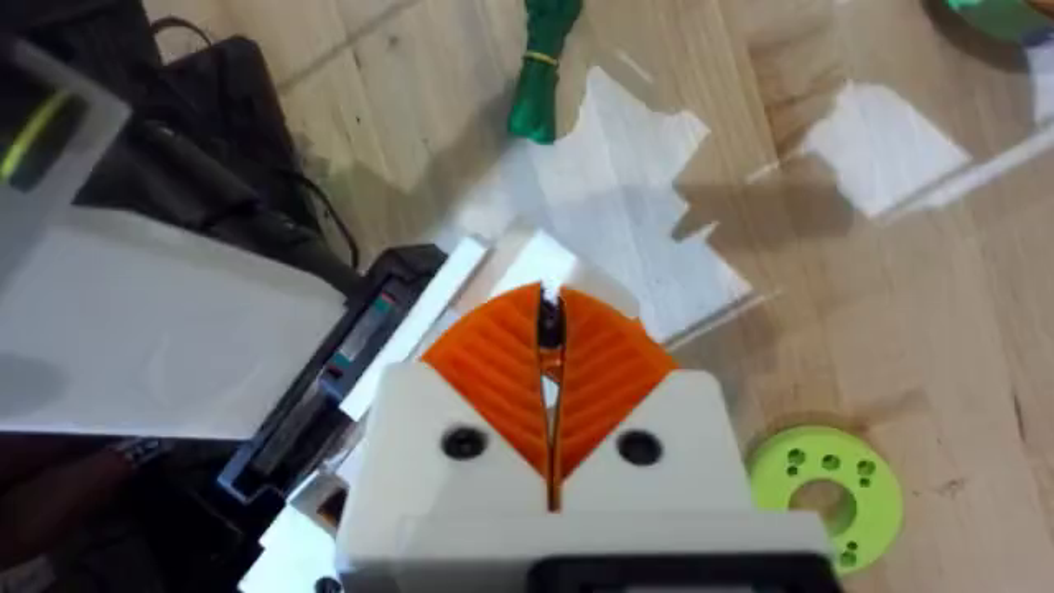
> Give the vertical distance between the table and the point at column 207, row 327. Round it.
about 24 cm
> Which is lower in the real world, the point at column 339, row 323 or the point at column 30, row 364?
the point at column 339, row 323
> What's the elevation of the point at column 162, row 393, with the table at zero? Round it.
about 24 cm
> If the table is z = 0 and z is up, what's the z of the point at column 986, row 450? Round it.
about 0 cm
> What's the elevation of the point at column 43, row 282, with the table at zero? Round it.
about 28 cm
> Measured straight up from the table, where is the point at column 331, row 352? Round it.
about 20 cm
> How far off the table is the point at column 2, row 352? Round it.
about 28 cm
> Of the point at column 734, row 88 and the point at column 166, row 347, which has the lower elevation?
the point at column 734, row 88
